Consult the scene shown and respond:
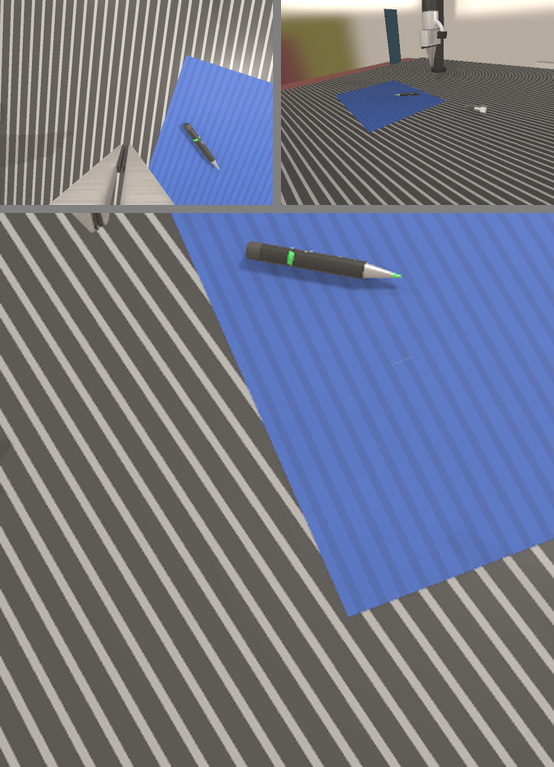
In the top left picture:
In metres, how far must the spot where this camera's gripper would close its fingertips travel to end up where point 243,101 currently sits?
0.216

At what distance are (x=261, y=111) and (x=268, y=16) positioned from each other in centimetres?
15.2

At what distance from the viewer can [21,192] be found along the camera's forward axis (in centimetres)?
21.0

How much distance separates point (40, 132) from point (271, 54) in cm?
40.7

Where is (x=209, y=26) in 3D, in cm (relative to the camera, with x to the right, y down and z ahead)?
(11.7, -12.2, 18.7)

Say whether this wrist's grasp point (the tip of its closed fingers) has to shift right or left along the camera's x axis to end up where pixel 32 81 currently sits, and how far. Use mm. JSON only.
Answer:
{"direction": "left", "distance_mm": 164}

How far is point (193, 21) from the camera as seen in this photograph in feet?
0.612

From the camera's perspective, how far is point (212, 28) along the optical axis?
187mm

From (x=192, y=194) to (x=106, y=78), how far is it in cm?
25.5

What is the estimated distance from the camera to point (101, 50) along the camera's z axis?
190 mm

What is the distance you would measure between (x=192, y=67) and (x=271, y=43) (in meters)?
0.133

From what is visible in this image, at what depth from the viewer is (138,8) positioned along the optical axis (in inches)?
7.29

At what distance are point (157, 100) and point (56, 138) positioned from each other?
186 millimetres

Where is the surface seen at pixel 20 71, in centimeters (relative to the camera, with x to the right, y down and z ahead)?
(-19.2, -5.2, 19.3)

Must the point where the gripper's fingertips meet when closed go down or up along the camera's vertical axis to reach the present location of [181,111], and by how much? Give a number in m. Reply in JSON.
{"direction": "up", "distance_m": 0.024}

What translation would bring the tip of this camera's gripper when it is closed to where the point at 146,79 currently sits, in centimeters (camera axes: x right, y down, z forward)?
(2.6, -7.7, 9.1)

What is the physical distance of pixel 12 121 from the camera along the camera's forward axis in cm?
20.0

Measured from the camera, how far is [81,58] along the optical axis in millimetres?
191

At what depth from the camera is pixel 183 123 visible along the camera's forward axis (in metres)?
0.199

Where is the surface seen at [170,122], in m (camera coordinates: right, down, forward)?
(0.058, 0.034, 0.199)

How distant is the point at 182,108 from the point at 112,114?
119 millimetres

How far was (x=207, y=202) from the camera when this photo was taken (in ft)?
0.690
